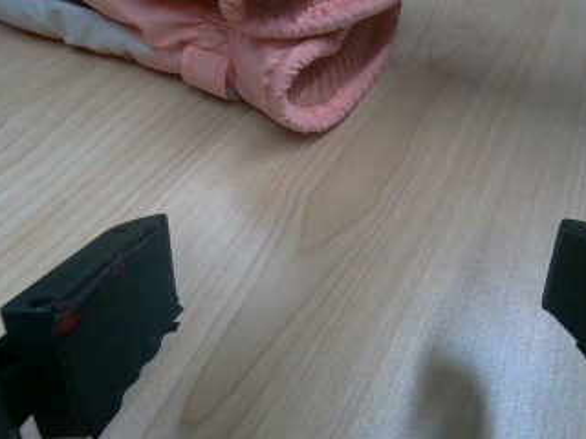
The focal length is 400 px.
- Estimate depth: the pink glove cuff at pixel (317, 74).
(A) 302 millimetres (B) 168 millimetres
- (B)
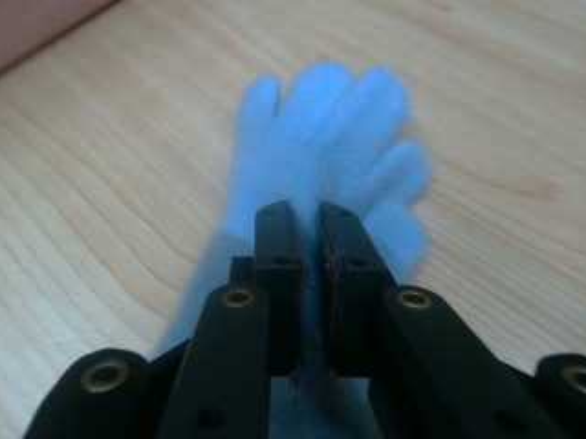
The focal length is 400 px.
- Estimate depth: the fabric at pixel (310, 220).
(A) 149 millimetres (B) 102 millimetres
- (B)
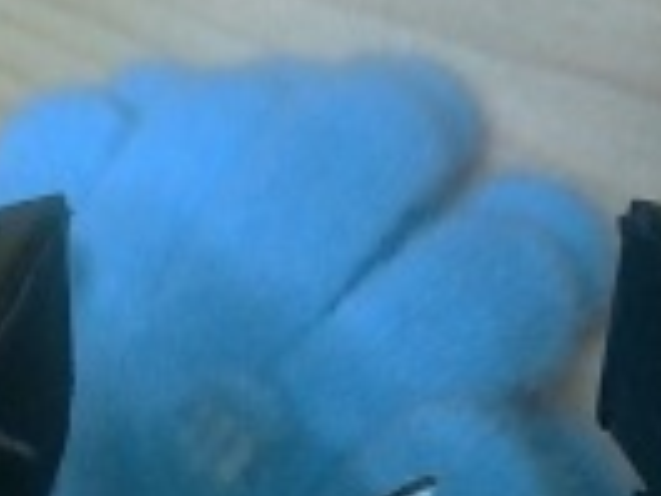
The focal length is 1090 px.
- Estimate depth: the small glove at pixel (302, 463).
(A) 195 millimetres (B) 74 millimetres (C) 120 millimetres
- (C)
